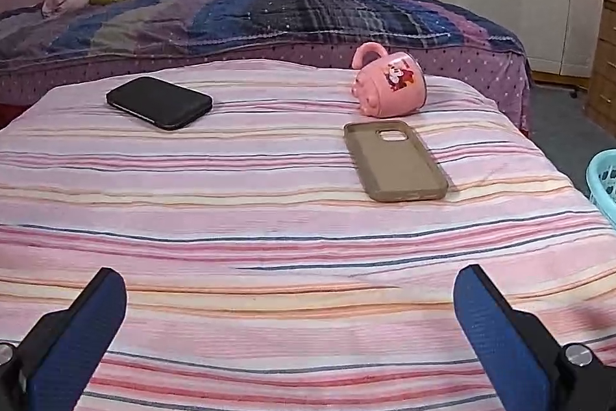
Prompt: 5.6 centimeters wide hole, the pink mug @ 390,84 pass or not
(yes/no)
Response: no

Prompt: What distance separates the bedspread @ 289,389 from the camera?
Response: Somewhere near 18.6 centimeters.

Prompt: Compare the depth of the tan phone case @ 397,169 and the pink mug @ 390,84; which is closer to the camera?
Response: The tan phone case is the nearer one.

